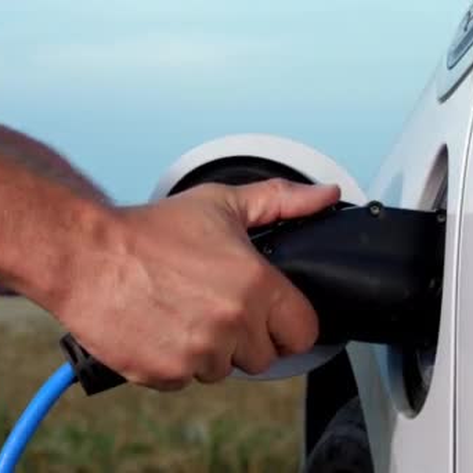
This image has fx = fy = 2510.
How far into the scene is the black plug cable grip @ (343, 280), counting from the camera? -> about 135.2 cm
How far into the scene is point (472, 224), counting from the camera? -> about 123.3 cm
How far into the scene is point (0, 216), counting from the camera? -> about 125.9 cm
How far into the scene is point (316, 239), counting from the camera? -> about 135.8 cm
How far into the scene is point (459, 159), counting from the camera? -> about 127.2 cm
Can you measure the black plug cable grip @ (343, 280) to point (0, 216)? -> about 20.7 cm
